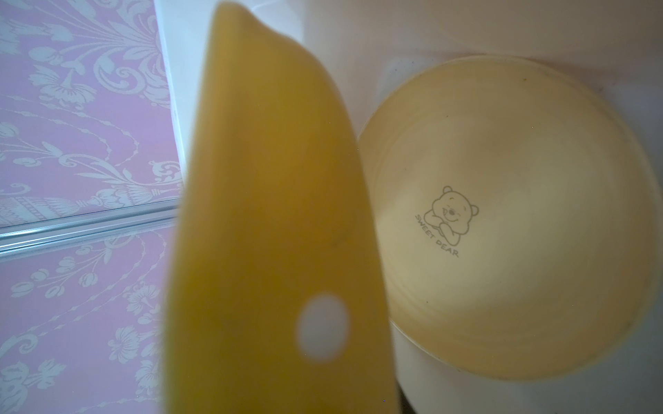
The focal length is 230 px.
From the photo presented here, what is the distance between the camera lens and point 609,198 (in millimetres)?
107

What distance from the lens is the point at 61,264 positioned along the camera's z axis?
397 millimetres

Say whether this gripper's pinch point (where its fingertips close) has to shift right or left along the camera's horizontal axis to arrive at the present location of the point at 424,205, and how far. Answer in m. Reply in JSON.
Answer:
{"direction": "right", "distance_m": 0.073}

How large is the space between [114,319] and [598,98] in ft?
2.025

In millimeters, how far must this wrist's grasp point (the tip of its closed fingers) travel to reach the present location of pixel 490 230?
118

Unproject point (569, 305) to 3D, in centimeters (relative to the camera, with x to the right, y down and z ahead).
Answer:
(12.4, 5.1, 12.3)

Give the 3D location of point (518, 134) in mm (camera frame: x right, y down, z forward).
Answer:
(104, -36, 132)

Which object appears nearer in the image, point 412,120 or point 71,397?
point 412,120

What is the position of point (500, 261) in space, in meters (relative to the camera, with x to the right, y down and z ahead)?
(0.104, 0.035, 0.145)

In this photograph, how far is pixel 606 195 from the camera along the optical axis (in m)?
0.108

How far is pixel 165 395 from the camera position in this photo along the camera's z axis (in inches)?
3.18

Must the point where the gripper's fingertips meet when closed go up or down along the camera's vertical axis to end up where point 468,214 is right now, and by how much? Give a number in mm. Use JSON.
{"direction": "up", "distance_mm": 43}

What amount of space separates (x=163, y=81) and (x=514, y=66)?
36.4 centimetres

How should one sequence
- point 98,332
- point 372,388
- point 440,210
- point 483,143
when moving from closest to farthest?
point 372,388
point 483,143
point 440,210
point 98,332

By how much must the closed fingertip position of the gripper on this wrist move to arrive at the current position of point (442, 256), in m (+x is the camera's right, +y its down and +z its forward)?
(0.083, -0.012, 0.082)

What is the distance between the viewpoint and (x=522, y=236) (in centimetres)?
13.5

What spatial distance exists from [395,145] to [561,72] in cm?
10.1

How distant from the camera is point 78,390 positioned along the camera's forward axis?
0.342 meters

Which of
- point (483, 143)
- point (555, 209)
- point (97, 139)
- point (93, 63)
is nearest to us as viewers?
point (555, 209)

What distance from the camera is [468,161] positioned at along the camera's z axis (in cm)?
15.3

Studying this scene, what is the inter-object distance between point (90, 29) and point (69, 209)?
1.051 feet

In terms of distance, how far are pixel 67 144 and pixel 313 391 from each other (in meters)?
0.442

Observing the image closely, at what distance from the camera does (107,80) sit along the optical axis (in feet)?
0.879

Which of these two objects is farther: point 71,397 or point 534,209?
point 71,397

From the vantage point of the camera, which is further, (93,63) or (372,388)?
(93,63)

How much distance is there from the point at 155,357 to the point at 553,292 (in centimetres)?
53.3

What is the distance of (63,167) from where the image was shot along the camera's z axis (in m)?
0.331
